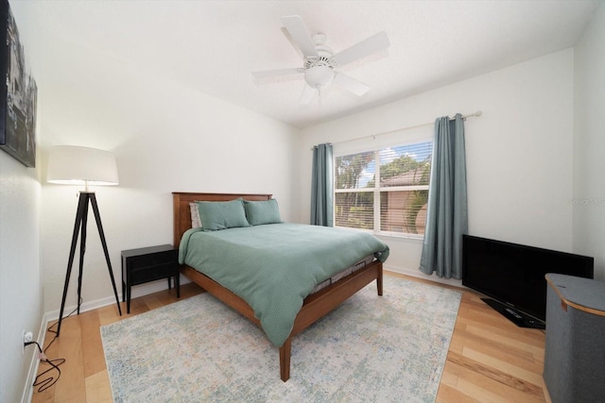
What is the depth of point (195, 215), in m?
2.682
